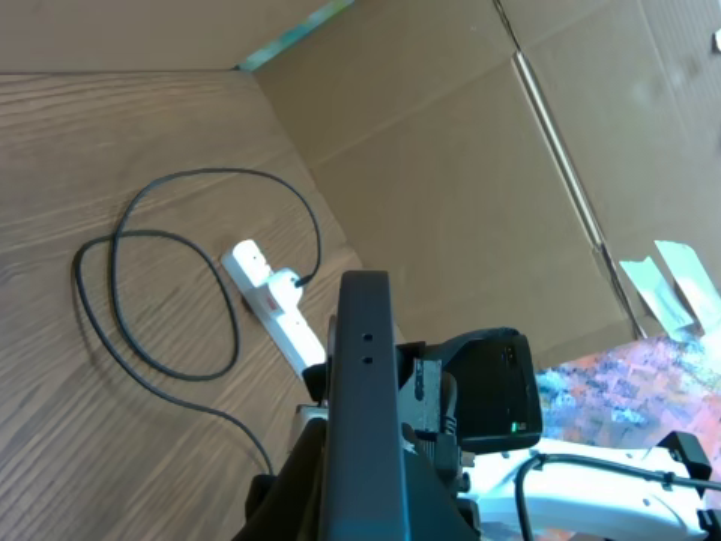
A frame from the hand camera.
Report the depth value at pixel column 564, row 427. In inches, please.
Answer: 42.2 inches
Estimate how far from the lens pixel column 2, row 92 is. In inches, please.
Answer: 17.8 inches
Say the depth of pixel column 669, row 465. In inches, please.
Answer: 14.1 inches
